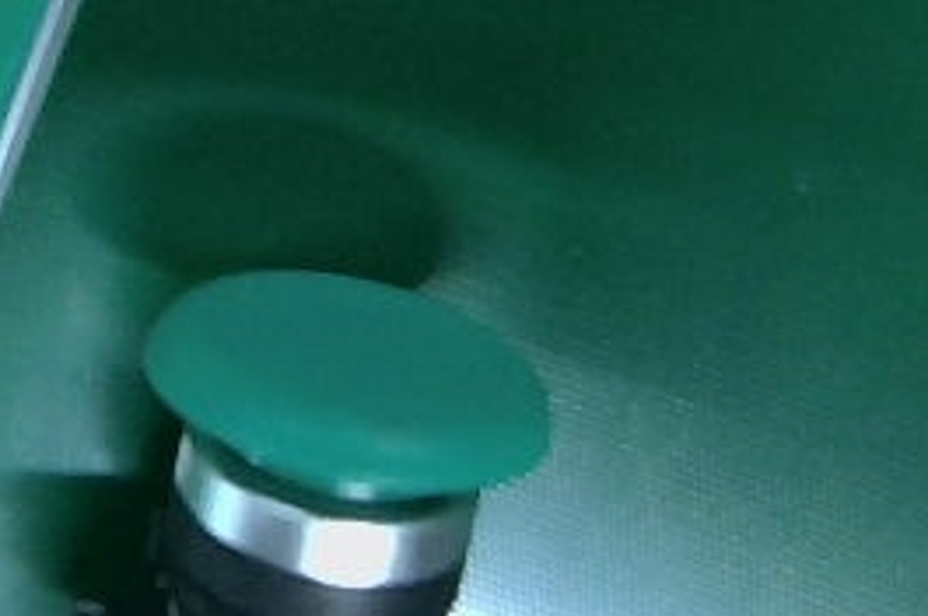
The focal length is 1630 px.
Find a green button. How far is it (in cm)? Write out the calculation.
Position in the image: (369, 393)
Edges: (153, 338), (547, 437)
Size in pixels = √((547 − 153)² + (437 − 338)²) = 406 px
Actual size ≈ 3.9 cm
Depth = focal length × actual size / size in pixels = 1630 × 3.9 / 406 = 15.7 cm
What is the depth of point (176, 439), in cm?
17.1
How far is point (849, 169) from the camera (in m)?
0.172
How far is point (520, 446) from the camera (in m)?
0.153
